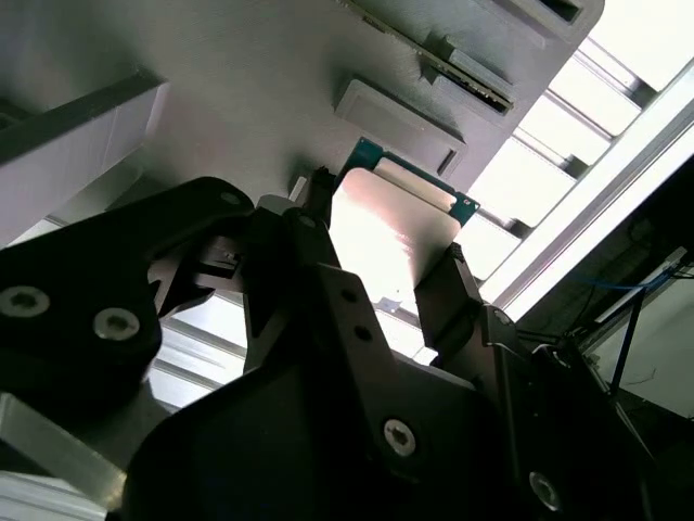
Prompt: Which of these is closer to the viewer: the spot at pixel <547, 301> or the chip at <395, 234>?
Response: chip at <395, 234>

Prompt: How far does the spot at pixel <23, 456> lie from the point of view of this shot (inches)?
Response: 2.4

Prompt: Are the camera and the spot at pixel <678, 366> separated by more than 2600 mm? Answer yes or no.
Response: No

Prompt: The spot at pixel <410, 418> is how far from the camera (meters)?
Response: 0.070

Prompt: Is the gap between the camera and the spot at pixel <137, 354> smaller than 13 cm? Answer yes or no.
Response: Yes

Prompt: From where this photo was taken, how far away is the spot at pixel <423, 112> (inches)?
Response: 7.3

